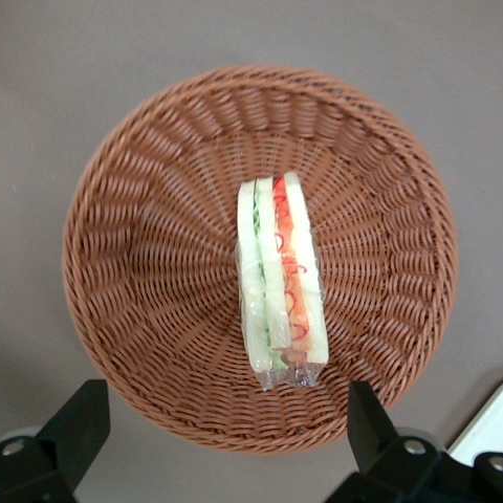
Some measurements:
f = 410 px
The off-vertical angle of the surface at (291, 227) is 49 degrees.
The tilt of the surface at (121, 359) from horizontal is 59 degrees.
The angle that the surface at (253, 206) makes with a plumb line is 36 degrees.
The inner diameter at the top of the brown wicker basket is 27.4 centimeters.
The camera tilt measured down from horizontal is 83 degrees.
